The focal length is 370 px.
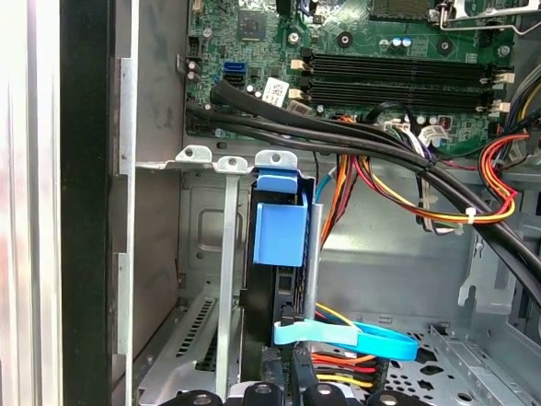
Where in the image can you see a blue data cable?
(347, 336)

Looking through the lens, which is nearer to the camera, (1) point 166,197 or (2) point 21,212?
(1) point 166,197

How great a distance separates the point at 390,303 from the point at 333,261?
0.206 ft

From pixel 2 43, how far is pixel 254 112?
0.804 feet

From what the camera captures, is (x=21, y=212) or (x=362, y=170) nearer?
(x=362, y=170)

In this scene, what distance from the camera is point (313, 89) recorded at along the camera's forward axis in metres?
0.28

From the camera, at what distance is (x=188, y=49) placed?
275 mm

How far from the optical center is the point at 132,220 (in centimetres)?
14.6

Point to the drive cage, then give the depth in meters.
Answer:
[200,261], 0.314 meters

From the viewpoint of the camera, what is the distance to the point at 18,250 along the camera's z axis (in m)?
0.32

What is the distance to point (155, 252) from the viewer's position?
0.816 feet

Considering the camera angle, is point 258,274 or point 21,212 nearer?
point 258,274

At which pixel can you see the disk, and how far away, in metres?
(268, 280), 0.159 metres

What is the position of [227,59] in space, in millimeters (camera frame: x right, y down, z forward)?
(-33, -111, 281)

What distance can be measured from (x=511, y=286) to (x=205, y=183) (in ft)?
0.79

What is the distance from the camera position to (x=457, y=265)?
1.025ft

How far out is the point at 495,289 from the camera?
0.25 metres

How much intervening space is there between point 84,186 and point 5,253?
0.845 ft

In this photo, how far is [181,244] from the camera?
1.023 ft

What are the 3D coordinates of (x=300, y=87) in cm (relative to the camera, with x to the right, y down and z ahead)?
(2.2, -8.8, 27.7)
